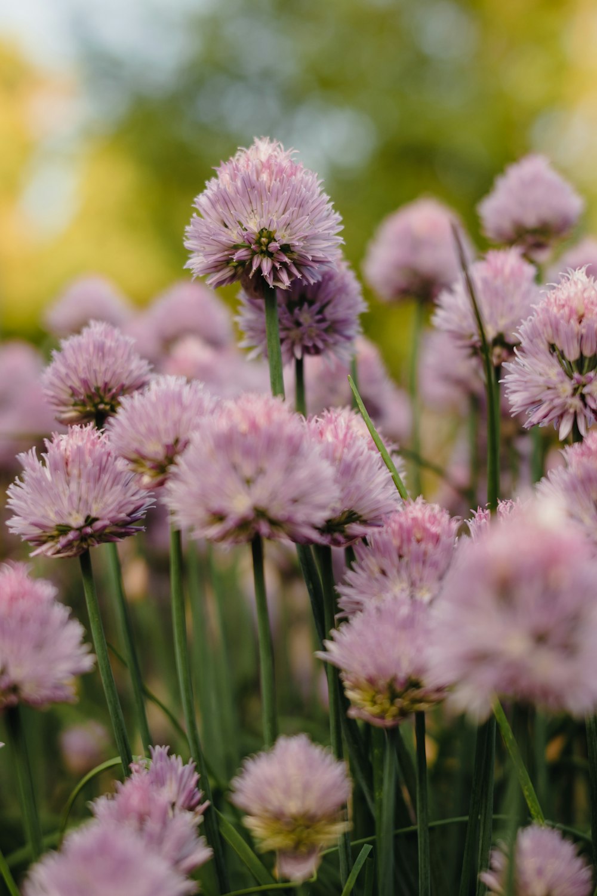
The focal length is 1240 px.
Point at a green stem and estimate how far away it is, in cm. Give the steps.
Pixel: (105, 663)
Opposite edges: (82, 554), (129, 774)
Size in pixels = √((129 − 82)² + (774 − 554)²) = 225 px
Actual size ≈ 5.1 cm
Depth = focal length × actual size / size in pixels = 1240 × 5.1 / 225 = 28.1 cm
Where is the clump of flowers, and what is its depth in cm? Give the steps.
Pixel: (263, 221)
Opposite edges: (188, 248), (328, 198)
Size in pixels = √((328 − 188)² + (248 − 198)²) = 149 px
Actual size ≈ 3.5 cm
Depth = focal length × actual size / size in pixels = 1240 × 3.5 / 149 = 29.1 cm
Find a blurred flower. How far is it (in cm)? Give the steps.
Pixel: (252, 476)
Opposite edges: (168, 483), (330, 469)
Size in pixels = √((330 − 168)² + (483 − 469)²) = 163 px
Actual size ≈ 3.2 cm
Depth = focal length × actual size / size in pixels = 1240 × 3.2 / 163 = 24.3 cm
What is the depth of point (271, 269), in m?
0.295
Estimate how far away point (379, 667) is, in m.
0.236
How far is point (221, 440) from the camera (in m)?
0.238
